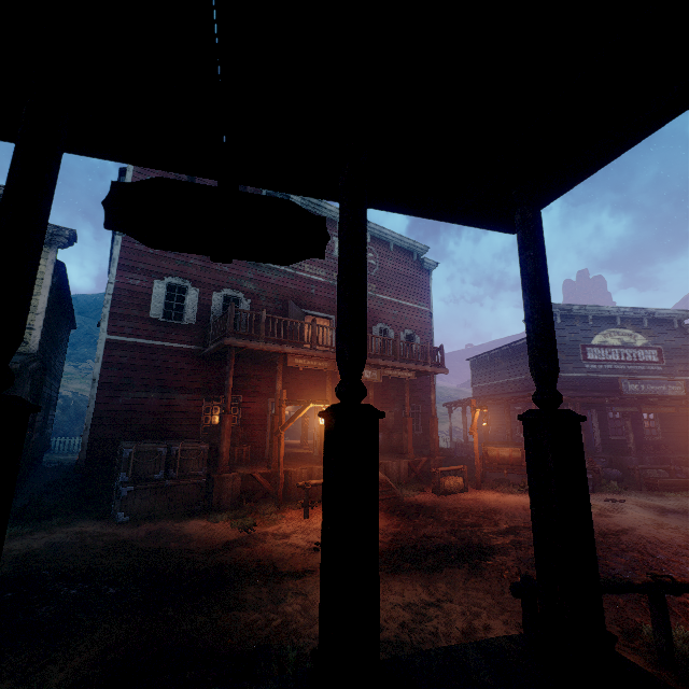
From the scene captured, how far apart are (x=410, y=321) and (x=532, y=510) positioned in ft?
56.9

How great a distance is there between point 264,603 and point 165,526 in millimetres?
4579

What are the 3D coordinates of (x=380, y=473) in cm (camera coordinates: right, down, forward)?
(126, 448, 1199)

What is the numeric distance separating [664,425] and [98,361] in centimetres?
2646

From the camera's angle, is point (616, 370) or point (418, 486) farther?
point (616, 370)

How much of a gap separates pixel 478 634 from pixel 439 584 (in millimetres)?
1315

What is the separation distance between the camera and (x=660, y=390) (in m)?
16.8

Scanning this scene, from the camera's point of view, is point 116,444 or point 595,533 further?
point 116,444

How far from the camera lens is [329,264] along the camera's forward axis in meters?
16.9

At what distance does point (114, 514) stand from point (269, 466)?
160 inches

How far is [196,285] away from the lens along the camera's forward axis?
42.6 ft

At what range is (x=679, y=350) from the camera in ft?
64.3

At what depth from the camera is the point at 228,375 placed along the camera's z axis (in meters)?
10.4

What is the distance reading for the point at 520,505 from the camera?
10766 mm

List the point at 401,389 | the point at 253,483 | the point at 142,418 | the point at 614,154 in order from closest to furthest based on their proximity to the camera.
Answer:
the point at 614,154, the point at 253,483, the point at 142,418, the point at 401,389

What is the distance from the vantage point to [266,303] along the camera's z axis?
1456cm

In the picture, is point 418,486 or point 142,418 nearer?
point 142,418

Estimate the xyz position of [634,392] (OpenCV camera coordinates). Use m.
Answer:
(14.01, 2.31, 16.64)

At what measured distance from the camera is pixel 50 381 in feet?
45.5

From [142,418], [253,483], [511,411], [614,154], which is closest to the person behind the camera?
[614,154]

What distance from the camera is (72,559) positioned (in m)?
6.29

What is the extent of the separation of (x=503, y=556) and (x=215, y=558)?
5.52 m

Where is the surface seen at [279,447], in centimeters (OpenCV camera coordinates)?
(-191, 301, 1010)
